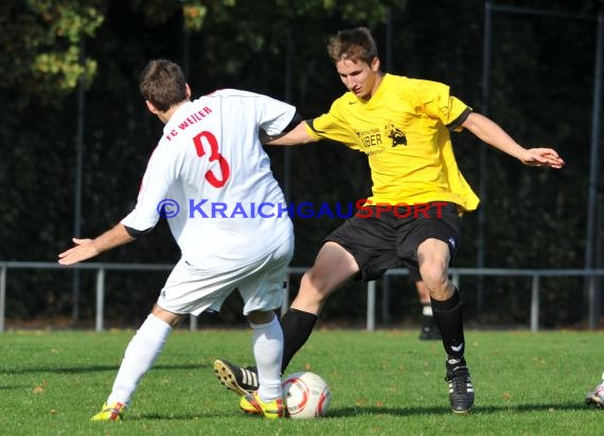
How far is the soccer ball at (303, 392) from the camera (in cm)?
1526.6
